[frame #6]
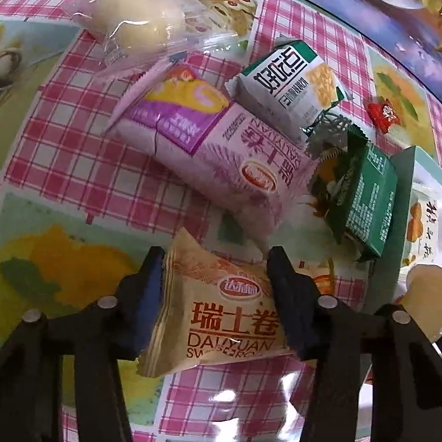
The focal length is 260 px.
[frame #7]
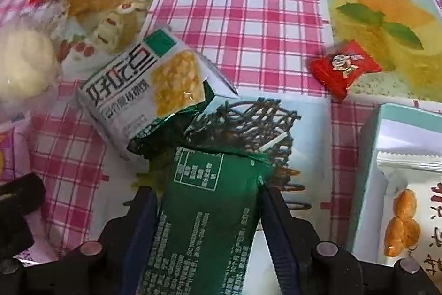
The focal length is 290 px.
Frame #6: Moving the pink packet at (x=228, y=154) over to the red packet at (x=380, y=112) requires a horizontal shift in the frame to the right.
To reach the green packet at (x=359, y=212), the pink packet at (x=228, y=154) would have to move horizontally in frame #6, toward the right.
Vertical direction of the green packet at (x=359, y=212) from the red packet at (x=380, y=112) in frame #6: down
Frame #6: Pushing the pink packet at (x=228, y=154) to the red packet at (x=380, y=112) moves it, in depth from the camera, farther
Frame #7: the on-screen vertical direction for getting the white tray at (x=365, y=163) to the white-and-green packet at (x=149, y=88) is up
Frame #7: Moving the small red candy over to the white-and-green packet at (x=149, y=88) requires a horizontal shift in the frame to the left.
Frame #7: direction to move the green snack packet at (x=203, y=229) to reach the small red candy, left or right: right
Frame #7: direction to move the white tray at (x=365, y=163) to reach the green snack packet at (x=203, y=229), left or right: left
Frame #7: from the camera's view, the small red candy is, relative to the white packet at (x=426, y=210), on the left.
